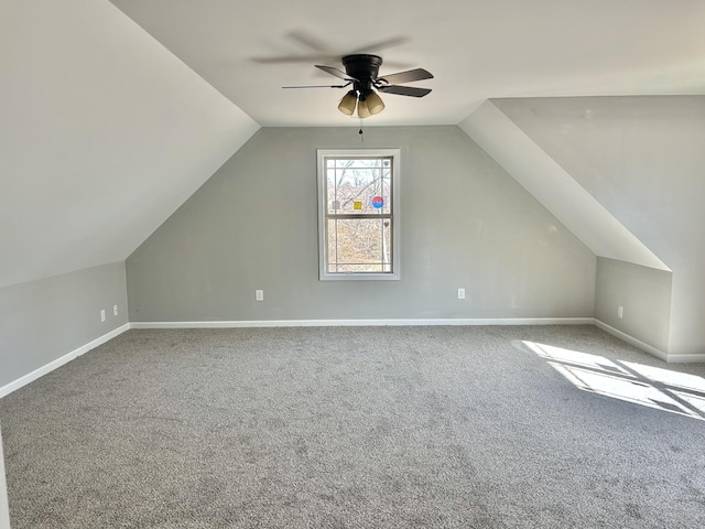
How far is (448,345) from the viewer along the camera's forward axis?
426 cm

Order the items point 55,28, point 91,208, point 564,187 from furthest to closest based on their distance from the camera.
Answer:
point 564,187 → point 91,208 → point 55,28

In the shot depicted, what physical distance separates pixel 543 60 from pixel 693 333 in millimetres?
2706

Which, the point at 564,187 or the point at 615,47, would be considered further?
the point at 564,187

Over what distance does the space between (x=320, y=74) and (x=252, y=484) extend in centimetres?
248

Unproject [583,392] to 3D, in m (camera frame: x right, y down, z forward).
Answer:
(1.66, 0.92, 3.16)

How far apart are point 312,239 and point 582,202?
2.67 m

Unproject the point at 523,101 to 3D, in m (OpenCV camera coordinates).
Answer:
(1.41, -1.33, 3.62)

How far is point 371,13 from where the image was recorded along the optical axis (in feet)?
6.72

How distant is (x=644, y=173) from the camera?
11.8 ft

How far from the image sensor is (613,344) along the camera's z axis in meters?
4.21

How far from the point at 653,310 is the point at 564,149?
1653 mm

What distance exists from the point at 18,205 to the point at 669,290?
4.74 m

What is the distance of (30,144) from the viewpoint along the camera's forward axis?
85.3 inches

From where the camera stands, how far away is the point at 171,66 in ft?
8.46

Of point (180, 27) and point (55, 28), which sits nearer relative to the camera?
point (55, 28)

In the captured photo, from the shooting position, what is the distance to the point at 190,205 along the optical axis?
15.7 ft

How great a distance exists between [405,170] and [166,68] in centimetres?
275

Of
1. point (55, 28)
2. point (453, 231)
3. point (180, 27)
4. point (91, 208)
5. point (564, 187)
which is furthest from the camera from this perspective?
point (453, 231)

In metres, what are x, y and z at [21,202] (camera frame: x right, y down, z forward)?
(-1.87, -0.35, 2.48)

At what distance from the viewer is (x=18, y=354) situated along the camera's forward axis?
10.9 feet

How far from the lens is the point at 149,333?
4.74 m
